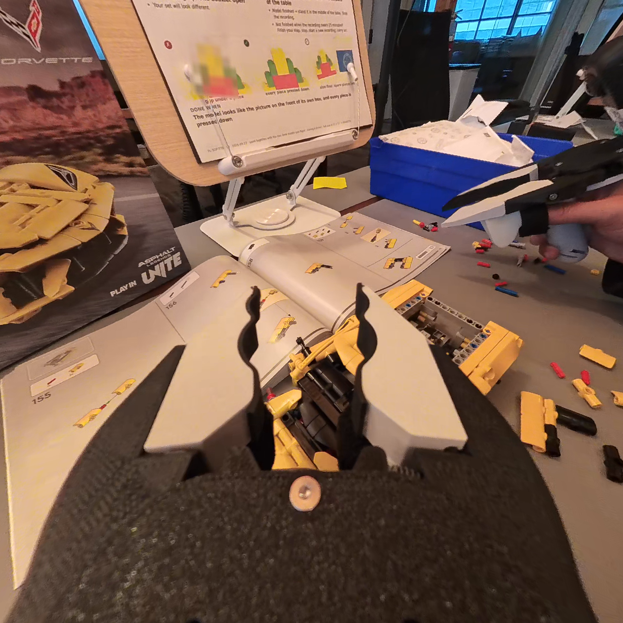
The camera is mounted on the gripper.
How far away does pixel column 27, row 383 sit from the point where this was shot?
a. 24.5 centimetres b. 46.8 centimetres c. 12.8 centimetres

a.

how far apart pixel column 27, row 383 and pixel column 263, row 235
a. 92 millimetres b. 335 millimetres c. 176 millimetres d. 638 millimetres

b.

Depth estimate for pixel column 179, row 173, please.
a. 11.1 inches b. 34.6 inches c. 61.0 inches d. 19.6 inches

a.

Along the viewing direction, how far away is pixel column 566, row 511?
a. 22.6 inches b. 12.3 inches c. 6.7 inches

c.

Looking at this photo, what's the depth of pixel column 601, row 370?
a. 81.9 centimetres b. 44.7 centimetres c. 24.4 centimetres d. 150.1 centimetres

c.

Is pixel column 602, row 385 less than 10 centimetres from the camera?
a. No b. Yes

a.

